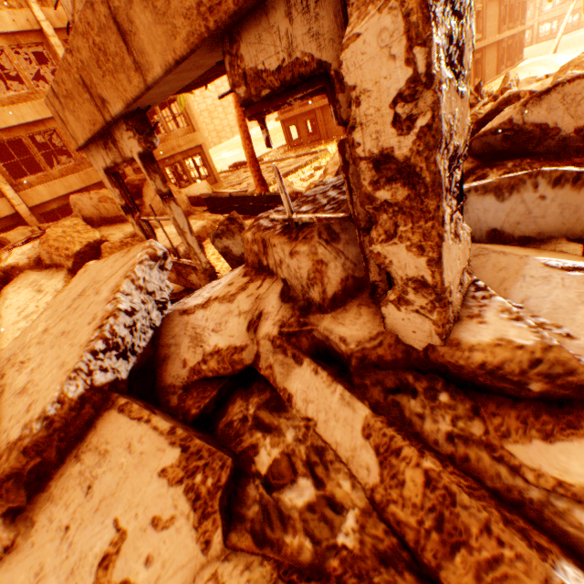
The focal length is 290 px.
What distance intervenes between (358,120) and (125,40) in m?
2.08

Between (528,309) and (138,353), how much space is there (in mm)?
3371

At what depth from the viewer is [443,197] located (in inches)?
54.3

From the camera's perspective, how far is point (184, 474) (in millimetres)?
1989

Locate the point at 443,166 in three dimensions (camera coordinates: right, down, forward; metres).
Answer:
(0.69, -0.57, 1.33)

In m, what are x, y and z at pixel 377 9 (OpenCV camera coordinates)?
(0.31, -1.01, 1.05)

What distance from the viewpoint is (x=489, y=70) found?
26.8m

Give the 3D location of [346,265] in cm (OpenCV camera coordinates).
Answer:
(43, -21, 234)

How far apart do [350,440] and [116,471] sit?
1.70m

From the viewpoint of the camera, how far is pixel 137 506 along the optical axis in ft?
6.39

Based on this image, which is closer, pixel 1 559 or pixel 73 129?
pixel 1 559

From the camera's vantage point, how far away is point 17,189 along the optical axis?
12844mm

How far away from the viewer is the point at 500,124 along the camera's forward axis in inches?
178

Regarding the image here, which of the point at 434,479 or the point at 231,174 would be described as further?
the point at 231,174

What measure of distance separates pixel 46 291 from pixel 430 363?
1070cm

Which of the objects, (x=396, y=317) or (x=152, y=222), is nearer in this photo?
(x=396, y=317)

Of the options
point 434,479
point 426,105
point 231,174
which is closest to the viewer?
point 426,105

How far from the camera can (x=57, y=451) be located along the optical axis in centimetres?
223

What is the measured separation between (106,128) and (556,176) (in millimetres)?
4810

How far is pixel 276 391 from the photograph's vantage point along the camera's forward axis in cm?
248

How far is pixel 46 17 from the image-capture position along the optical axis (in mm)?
12430

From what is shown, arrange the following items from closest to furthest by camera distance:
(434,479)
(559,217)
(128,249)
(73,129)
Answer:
(434,479) < (559,217) < (128,249) < (73,129)

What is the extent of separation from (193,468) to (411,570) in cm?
139
